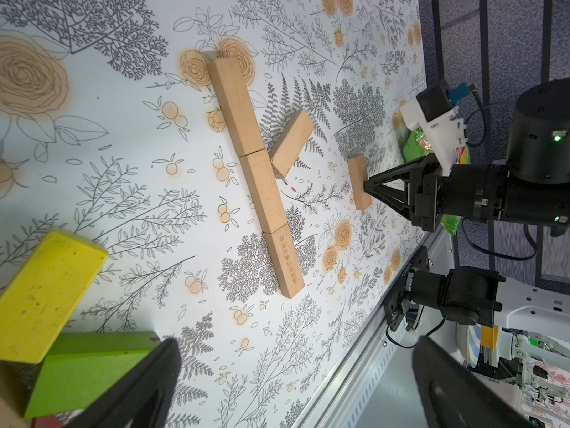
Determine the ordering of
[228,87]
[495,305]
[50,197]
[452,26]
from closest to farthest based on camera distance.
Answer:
[50,197] → [228,87] → [495,305] → [452,26]

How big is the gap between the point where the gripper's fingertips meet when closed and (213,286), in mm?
141

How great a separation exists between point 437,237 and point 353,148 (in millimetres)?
414

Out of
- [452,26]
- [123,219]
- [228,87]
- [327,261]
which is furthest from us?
[452,26]

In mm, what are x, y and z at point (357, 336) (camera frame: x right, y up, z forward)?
(117, -183, 381)

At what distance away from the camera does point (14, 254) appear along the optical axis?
140 mm

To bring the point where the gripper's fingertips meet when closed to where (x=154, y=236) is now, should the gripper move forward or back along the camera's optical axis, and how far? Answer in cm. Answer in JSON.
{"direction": "forward", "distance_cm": 9.0}

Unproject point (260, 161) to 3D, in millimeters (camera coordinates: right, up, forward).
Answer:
(-23, 46, 228)

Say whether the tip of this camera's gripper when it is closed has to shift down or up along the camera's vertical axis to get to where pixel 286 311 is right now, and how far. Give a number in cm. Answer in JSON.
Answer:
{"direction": "down", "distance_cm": 5.5}

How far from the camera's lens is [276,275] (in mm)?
264

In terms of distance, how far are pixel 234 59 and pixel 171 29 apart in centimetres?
4.9

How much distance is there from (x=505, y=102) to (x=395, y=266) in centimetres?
41.9

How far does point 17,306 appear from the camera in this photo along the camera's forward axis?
0.12m

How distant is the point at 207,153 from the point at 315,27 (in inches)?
8.21

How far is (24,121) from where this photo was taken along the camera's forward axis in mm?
140

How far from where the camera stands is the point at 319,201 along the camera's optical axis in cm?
30.7

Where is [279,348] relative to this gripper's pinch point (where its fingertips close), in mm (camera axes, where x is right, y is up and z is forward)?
(-9, -93, 177)

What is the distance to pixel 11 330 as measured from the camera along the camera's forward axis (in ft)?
0.40

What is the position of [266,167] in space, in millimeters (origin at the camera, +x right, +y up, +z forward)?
(-18, 42, 233)

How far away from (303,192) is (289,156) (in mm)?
50

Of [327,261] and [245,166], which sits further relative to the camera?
[327,261]

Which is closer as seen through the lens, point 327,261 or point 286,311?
point 286,311

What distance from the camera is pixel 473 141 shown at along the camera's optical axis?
56.3 cm

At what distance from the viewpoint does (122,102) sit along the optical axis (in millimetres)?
169

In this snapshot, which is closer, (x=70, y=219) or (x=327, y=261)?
(x=70, y=219)

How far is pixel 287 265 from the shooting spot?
257 mm

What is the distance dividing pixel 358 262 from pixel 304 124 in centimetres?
21.7
